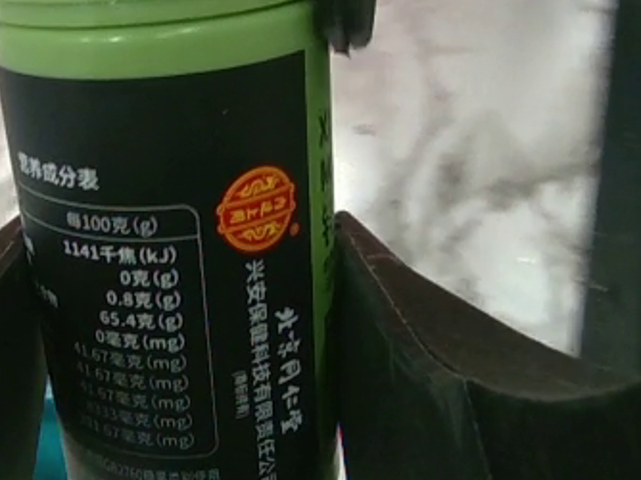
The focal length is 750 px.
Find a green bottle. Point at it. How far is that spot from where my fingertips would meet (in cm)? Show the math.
Where the fingertips would meet: at (193, 230), depth ≈ 14.9 cm
Green bottle: at (164, 54), depth ≈ 9.1 cm
Ahead = object depth − fingertip depth = 9.1 − 14.9 = -5.8 cm
Right of the fingertips ≈ -0.1 cm
Down from the fingertips ≈ -2.9 cm
Total distance = √(ahead² + right² + down²) = √((-5.8)² + (-0.1)² + (-2.9)²) = 6.5 cm
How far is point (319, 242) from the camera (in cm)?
11.3
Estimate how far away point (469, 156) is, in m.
0.366
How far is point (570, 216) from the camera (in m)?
0.344
